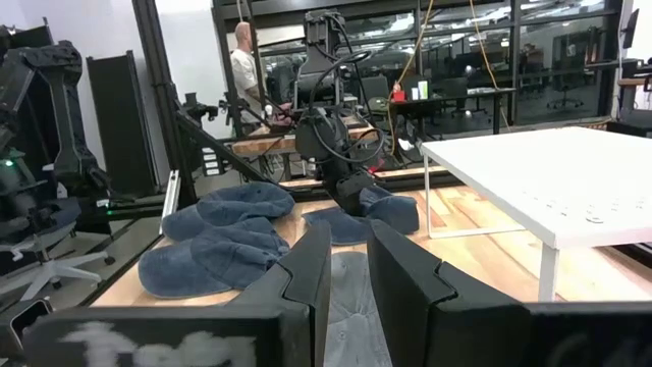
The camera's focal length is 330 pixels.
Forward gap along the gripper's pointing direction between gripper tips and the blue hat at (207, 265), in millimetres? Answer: 292 millimetres
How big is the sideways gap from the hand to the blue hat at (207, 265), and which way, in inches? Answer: left 6.8 inches
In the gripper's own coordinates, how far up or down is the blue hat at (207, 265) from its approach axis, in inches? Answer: down 8.5 inches
